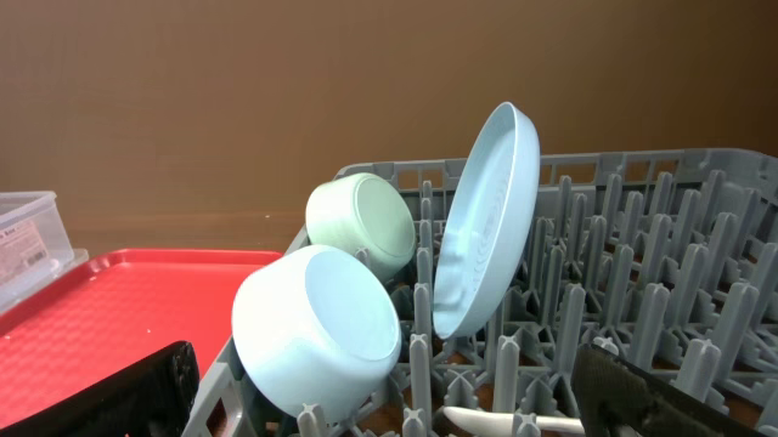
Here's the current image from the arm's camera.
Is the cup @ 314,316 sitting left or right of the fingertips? left
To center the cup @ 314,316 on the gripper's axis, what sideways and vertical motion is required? 1.6 in to the left, 2.9 in down
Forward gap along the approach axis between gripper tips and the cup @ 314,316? 4.3 in
